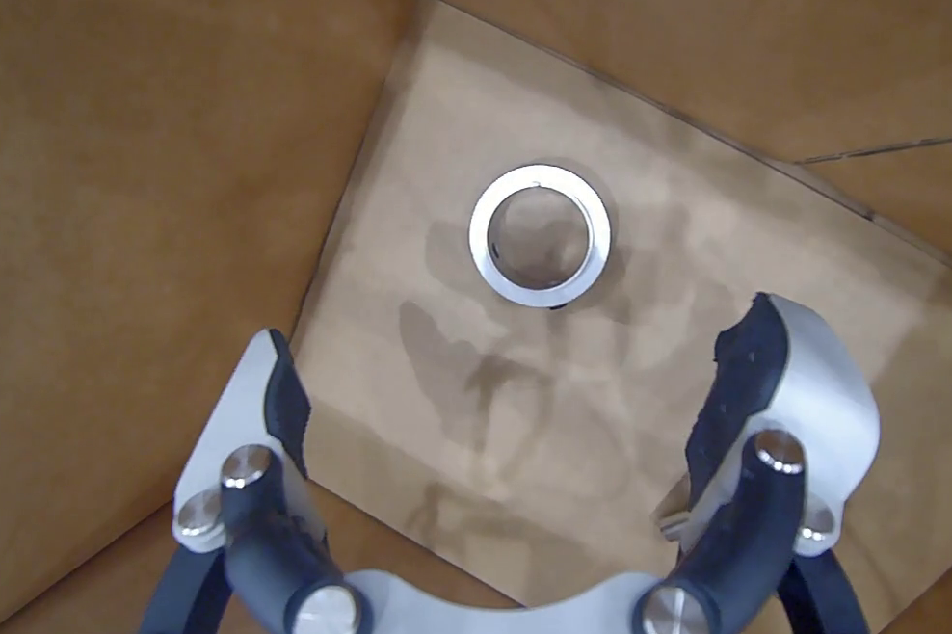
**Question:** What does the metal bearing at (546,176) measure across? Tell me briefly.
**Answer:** Looks like 4.9 centimetres.

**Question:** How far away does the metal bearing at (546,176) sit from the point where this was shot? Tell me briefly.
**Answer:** I'd estimate 15.3 centimetres.

